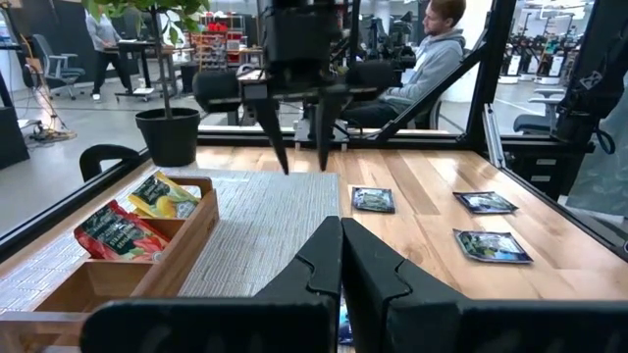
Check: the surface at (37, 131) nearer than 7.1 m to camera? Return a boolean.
True

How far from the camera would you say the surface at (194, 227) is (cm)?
~36.0 cm

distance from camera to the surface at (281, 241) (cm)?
~40.2 cm

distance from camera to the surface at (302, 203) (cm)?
~49.8 cm

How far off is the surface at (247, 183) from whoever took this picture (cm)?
~56.0 cm

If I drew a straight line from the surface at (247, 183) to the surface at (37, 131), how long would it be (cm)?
~422.1 cm

